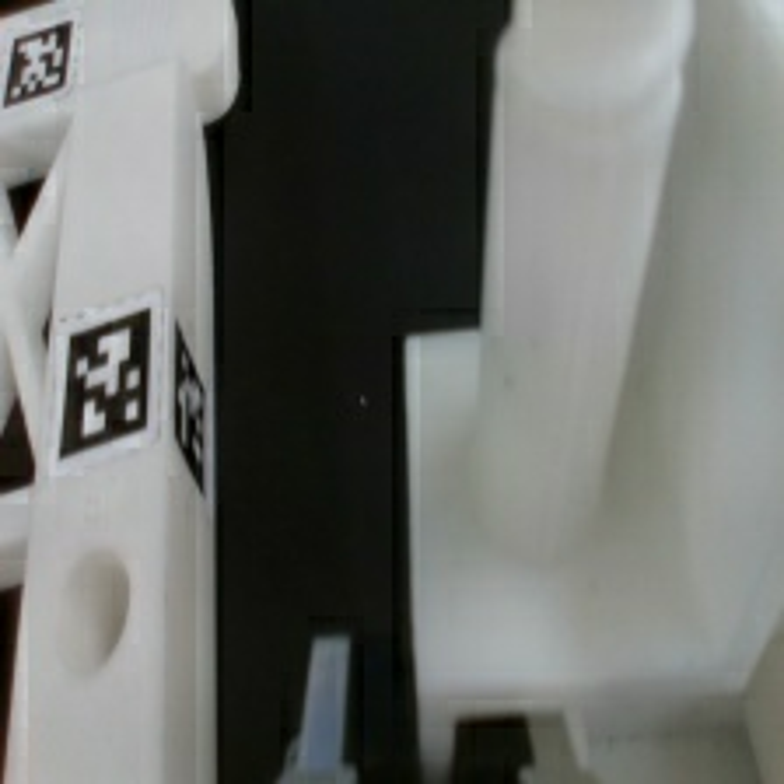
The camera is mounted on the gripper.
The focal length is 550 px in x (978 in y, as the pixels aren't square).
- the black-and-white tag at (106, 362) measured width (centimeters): 2.5
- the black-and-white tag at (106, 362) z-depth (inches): 5.2
